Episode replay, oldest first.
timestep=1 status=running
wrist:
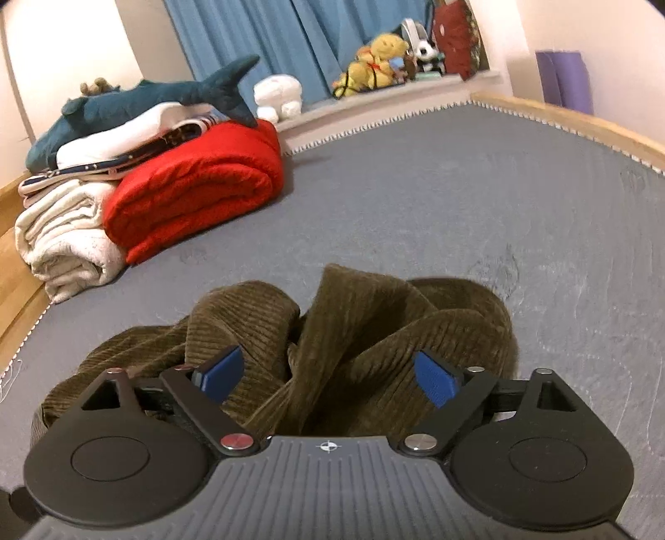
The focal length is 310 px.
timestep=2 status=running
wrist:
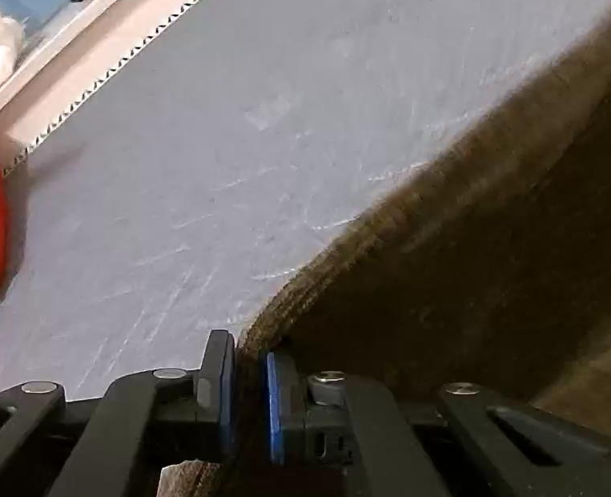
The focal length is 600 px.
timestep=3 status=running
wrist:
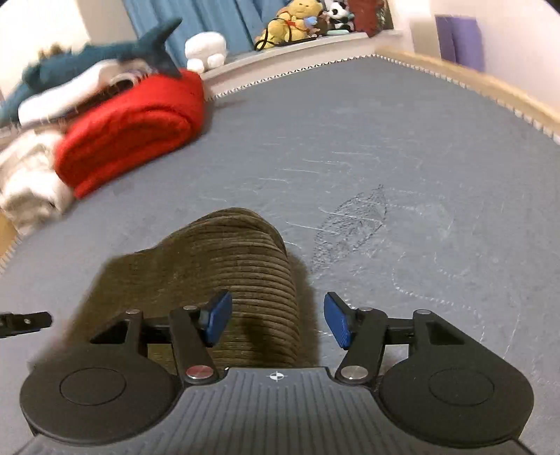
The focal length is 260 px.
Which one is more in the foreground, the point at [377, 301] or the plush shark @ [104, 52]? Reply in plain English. Depth-wise, of the point at [377, 301] and the plush shark @ [104, 52], the nearer is the point at [377, 301].
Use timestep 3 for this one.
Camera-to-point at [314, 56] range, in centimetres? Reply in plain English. From where the picture was taken, the point at [314, 56] is about 107.6 cm away.
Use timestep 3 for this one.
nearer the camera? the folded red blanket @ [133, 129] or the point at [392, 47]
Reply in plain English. Between the folded red blanket @ [133, 129] and the point at [392, 47], the one that comes first in depth is the folded red blanket @ [133, 129].
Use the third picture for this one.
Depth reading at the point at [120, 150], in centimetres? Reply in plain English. The depth of the point at [120, 150] is 72.7 cm.
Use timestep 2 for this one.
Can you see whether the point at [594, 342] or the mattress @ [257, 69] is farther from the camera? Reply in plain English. Of the point at [594, 342] and the mattress @ [257, 69], the one with the larger depth is the mattress @ [257, 69].
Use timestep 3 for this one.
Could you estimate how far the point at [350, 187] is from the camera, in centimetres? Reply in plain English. By my estimate, the point at [350, 187] is 40.6 cm from the camera.
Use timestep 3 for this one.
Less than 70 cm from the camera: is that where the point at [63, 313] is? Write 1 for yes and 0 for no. 1
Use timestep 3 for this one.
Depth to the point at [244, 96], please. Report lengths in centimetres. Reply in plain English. The camera's distance to the point at [244, 96] comes out to 102.1 cm.
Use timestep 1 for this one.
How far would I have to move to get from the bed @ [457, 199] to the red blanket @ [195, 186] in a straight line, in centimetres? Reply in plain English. The red blanket @ [195, 186] lies at a distance from the bed @ [457, 199] of about 64.9 cm.
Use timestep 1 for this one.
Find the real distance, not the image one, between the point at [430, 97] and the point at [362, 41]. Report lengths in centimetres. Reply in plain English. The segment joining the point at [430, 97] and the point at [362, 41] has a length of 78.0 cm.
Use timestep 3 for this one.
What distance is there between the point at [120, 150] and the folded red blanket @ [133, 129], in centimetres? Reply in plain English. A straight line from the point at [120, 150] to the folded red blanket @ [133, 129] would be 11.1 cm long.
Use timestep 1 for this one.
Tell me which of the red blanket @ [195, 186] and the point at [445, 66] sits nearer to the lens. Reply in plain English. Looking at the red blanket @ [195, 186] and the point at [445, 66], the camera sits closer to the red blanket @ [195, 186].
